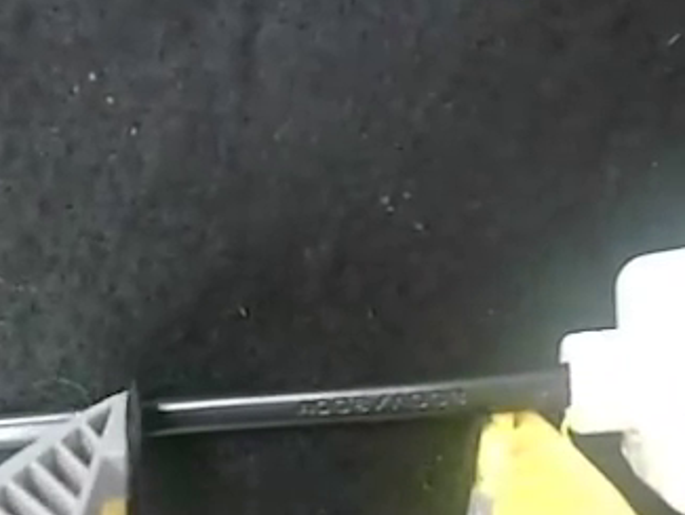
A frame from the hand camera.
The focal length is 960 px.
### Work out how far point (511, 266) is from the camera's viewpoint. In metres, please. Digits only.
0.120

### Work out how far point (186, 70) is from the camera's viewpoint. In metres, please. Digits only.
0.115

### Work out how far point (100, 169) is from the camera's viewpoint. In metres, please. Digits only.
0.116

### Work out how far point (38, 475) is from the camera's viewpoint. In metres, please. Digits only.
0.096

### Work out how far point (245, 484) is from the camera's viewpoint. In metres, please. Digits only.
0.122

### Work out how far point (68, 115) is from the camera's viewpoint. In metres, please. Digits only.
0.115

